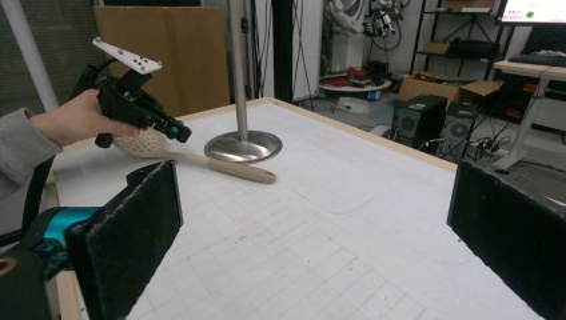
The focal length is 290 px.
Is the point at [466, 66] or the point at [535, 48] the nearer one? Answer in a sentence. -> The point at [535, 48] is closest.
Is the distance from the camera to the point at [62, 19] greater than the distance to the point at [465, 22]? -> No.
which one closer to camera, the point at [475, 26] or the point at [267, 48]? Tell me briefly. -> The point at [267, 48], by the look of it.
Could you check if the point at [351, 283] is closer to the camera than 0.1 meters? -> No.
Judging from the image, how far is the point at [351, 283] from the point at [535, 48]? Roughly is fine. Tell me briefly. -> Somewhere around 3.2 meters.
What is the direct line distance between the point at [62, 19] and the point at [475, 26]? Roughly is fine. Tell me briefly. -> Roughly 3.9 meters.
I'm wondering how far the point at [466, 66] is from the point at [465, 22]. Roughly is fine. Tell me briefly. -> Best guess: 0.5 meters.
